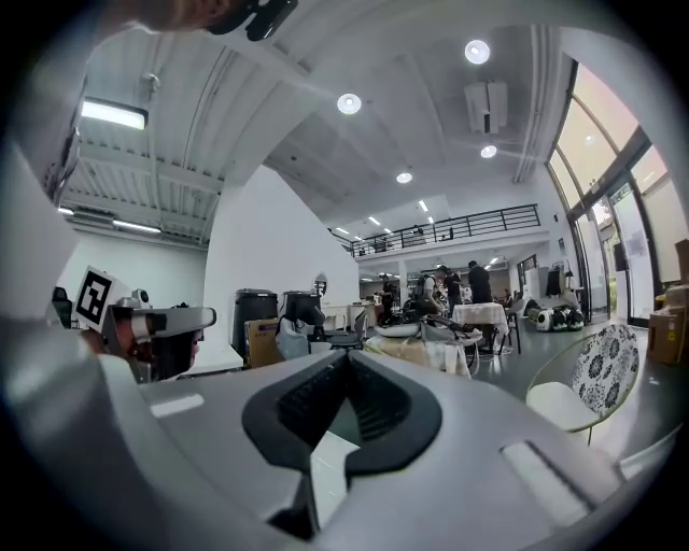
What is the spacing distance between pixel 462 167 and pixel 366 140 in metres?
3.673

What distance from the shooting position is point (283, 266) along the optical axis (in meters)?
2.984

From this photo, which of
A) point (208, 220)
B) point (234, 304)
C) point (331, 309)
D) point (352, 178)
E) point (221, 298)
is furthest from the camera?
point (352, 178)

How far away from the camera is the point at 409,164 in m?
5.257

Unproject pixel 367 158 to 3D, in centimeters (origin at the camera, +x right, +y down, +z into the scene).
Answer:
(71.1, -414.9, 528.5)

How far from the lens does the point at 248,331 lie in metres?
1.647

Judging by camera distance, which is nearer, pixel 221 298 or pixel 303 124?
pixel 221 298

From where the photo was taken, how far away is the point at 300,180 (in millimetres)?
6370

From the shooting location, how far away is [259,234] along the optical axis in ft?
8.373

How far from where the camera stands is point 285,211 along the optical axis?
3.184 m

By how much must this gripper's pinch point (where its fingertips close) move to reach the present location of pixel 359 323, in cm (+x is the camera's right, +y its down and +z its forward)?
(13.4, 56.8, 176.8)

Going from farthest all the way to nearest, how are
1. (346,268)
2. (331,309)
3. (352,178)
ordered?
(352,178), (346,268), (331,309)

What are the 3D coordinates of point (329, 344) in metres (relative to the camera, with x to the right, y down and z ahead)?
(-0.202, 0.812, 1.690)

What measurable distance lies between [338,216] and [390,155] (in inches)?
165.36

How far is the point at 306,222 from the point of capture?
145.83 inches

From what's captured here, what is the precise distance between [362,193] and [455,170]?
4186mm

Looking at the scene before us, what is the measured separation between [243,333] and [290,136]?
223.65 inches

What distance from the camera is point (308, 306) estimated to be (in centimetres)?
262.2

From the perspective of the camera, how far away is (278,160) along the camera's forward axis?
5.140m

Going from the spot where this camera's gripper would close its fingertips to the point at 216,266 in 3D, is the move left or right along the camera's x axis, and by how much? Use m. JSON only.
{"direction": "left", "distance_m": 1.505}

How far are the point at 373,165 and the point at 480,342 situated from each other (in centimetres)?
643.7

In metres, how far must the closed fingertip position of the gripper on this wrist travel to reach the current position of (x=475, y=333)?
1.143

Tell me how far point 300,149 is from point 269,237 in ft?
13.692

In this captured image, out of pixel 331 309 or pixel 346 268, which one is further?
pixel 346 268

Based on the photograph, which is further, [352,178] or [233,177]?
[352,178]

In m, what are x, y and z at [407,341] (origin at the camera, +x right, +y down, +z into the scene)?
(0.399, 0.477, 1.013)

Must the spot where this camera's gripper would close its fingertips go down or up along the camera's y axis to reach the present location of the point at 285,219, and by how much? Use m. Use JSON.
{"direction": "up", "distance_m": 1.130}
